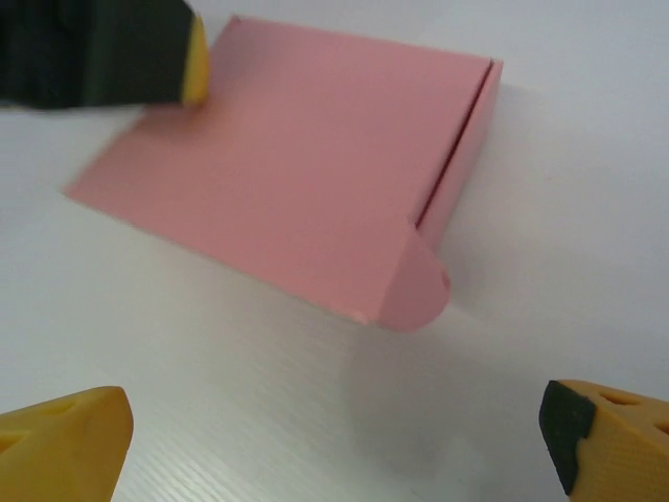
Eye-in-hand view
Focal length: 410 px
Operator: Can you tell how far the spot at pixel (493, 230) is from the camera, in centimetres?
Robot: 19.9 centimetres.
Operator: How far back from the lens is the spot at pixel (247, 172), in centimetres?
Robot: 15.4 centimetres.
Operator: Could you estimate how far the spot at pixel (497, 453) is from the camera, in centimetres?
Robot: 16.2 centimetres.
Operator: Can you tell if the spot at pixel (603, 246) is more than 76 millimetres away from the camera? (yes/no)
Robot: Yes.
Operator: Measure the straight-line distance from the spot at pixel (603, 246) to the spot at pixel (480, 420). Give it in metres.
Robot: 0.098 metres.
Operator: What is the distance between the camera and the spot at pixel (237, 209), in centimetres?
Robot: 14.6 centimetres.
